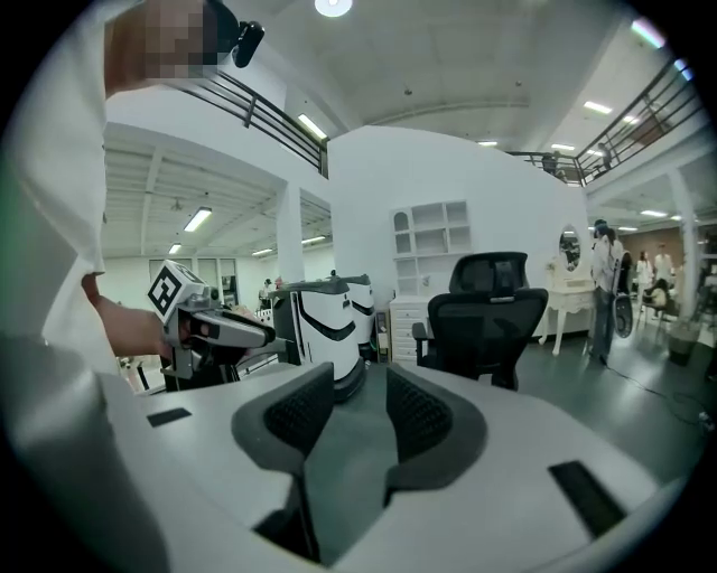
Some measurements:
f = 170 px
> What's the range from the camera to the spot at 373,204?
~2.37 metres
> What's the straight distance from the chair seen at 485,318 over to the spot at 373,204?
~2.25 metres
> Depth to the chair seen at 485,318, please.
~0.56 metres
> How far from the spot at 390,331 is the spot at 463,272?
~1.38 metres
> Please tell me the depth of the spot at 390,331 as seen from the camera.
~1.85 metres
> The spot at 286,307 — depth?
~1.36 metres
